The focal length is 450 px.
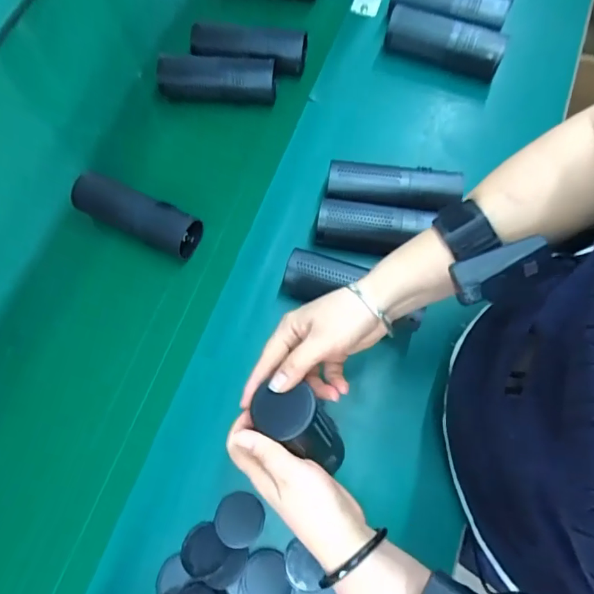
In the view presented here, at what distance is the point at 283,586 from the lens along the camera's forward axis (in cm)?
45.5

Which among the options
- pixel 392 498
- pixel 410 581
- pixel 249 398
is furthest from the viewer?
pixel 392 498

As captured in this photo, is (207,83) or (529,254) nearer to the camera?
(529,254)

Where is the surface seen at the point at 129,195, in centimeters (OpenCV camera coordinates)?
(-20.7, -12.6, 56.3)

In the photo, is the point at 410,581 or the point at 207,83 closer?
the point at 410,581

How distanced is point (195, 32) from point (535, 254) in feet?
1.871

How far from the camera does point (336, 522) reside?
32.2 centimetres

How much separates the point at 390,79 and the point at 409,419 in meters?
0.469

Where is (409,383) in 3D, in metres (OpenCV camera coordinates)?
(0.134, 0.103, 0.542)

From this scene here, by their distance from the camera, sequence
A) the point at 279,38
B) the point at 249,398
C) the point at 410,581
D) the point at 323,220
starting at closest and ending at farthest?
the point at 410,581 < the point at 249,398 < the point at 323,220 < the point at 279,38

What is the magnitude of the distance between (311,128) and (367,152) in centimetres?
8.8

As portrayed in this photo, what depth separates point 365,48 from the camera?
0.675 m

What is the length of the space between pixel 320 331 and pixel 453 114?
1.479 ft

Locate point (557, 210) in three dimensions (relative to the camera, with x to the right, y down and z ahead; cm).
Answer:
(18.9, -6.3, 33.0)

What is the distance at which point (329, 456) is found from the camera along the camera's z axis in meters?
0.443

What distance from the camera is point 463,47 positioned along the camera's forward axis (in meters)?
0.631

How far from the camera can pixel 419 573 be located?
0.309 metres

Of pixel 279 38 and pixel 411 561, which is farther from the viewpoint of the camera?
pixel 279 38

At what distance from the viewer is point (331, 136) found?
0.651m

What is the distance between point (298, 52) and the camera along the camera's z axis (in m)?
0.642

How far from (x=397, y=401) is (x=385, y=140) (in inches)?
14.41

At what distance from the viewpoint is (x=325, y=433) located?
0.438 metres

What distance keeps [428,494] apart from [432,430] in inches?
2.75
